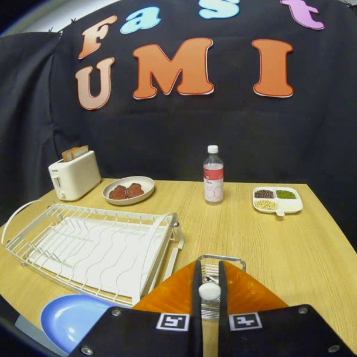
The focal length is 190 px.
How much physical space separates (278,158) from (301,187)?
15.5 centimetres

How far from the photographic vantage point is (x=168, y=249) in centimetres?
38.1

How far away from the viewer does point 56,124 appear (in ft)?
2.916

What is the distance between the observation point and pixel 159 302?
3.20 inches

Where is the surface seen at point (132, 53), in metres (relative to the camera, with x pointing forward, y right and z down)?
(0.636, -0.226, -0.611)

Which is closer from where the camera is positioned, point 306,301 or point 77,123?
point 306,301

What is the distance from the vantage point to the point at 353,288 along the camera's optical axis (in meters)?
0.174

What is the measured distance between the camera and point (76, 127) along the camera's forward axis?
2.900ft

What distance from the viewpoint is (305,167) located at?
0.612 m

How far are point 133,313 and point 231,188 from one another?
58.9 centimetres

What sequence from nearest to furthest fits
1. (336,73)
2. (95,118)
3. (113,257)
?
(113,257), (336,73), (95,118)

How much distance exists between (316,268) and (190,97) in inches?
27.65

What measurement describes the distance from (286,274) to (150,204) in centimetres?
43.1

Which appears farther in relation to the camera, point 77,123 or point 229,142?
point 77,123

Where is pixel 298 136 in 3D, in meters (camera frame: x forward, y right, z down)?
(0.576, 0.422, -0.178)

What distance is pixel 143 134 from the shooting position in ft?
2.539

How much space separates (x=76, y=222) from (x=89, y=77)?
2.502 feet

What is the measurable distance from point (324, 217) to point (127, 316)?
51.7cm

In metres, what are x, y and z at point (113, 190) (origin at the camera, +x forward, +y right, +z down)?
(0.665, -0.234, 0.046)

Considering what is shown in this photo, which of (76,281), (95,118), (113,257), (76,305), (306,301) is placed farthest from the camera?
(95,118)

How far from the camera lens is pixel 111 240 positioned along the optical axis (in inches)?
16.52

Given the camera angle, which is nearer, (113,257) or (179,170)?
(113,257)

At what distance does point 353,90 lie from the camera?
0.410 meters
